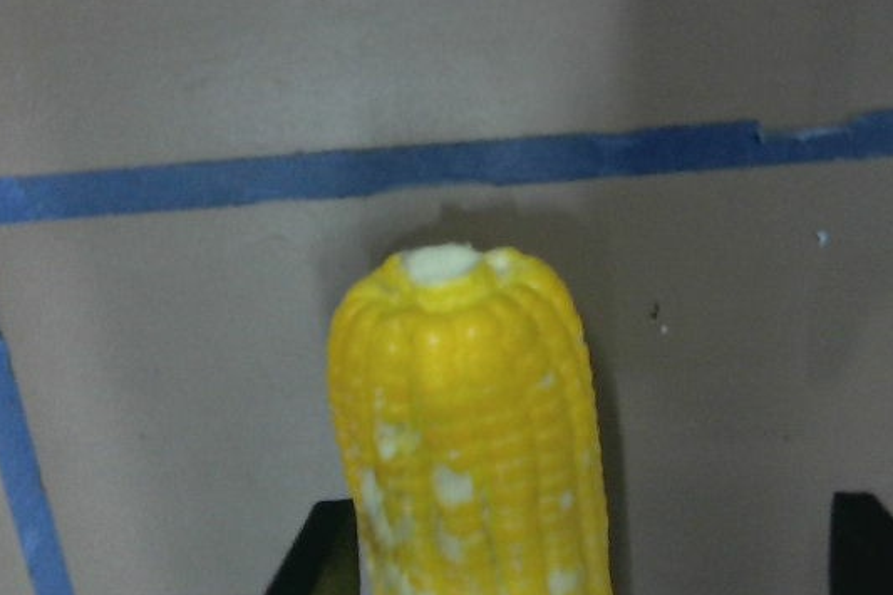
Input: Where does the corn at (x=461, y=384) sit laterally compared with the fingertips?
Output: Left 2.4cm
